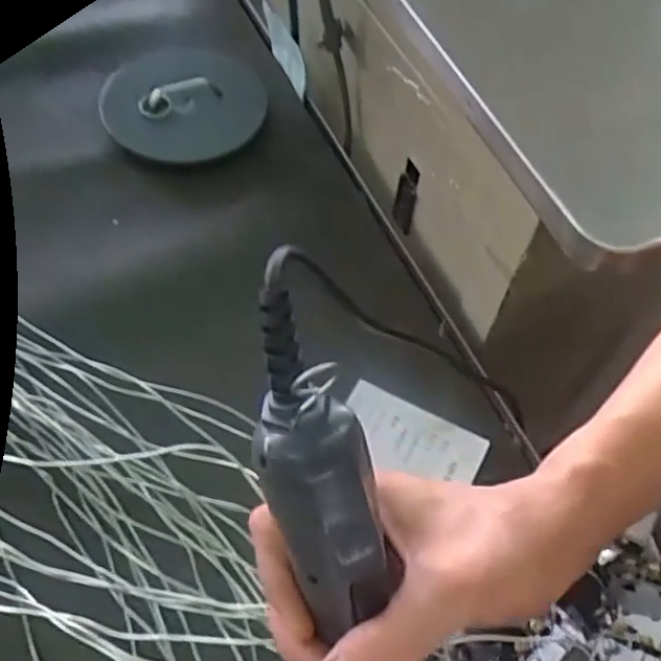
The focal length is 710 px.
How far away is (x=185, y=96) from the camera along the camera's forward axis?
25.42 inches

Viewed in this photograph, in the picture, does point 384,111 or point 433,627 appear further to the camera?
point 384,111

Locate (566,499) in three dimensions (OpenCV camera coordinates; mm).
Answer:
(90, 65, 271)

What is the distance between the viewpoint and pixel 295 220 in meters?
0.60

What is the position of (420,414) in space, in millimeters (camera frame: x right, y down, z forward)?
(66, 61, 515)

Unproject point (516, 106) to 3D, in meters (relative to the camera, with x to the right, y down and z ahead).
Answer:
(0.231, -0.279, 0.881)

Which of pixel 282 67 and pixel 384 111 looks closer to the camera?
pixel 384 111

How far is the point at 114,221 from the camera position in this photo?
1.915 feet

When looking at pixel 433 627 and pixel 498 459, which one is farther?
pixel 498 459

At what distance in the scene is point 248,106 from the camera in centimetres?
64.1

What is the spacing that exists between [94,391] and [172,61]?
0.36 m

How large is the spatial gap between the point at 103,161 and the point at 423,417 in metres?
0.35

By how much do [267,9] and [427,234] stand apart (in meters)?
0.28

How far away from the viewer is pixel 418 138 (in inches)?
21.88

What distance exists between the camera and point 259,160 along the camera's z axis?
0.63 meters

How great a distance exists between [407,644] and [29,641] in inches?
10.77

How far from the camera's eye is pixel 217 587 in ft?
1.31

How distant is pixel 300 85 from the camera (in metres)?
0.67

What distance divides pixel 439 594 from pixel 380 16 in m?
0.44

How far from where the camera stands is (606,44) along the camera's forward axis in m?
0.76

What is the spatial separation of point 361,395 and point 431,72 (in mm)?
234

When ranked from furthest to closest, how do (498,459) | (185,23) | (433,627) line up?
1. (185,23)
2. (498,459)
3. (433,627)

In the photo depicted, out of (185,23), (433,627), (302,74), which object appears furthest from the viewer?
(185,23)
